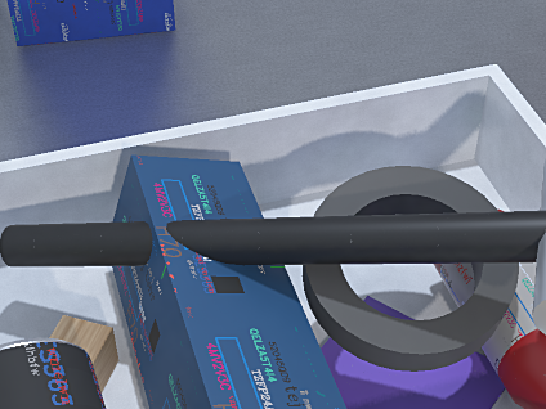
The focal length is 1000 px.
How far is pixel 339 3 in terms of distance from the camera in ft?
6.777

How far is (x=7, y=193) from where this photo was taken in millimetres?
611

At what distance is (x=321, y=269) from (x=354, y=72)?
1.395m

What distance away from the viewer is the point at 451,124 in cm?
68.6

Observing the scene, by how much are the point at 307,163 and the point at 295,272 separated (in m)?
0.078

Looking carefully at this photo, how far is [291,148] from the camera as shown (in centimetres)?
65.7

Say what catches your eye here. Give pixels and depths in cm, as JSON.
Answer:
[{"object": "hammer", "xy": [376, 241], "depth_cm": 50.0}, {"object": "box", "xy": [223, 351], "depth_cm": 48.3}]

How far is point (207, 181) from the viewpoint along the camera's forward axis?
1.920ft

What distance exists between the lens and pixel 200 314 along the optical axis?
0.497 metres

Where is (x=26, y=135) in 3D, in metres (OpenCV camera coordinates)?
(-0.436, -0.122, 1.762)

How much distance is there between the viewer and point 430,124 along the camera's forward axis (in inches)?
26.79

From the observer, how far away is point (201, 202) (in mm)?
568

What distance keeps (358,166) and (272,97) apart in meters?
1.166

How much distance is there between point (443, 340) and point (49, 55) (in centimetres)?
156.2

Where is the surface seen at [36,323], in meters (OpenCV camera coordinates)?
(-0.145, 0.073, 0.606)
